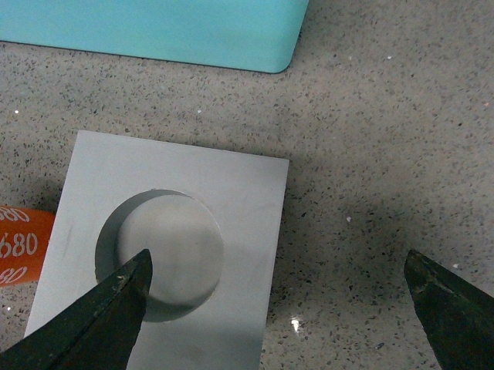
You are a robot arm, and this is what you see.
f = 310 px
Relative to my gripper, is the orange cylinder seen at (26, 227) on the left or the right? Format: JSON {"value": "left"}
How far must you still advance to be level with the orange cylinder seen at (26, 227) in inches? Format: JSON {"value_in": 2.2}
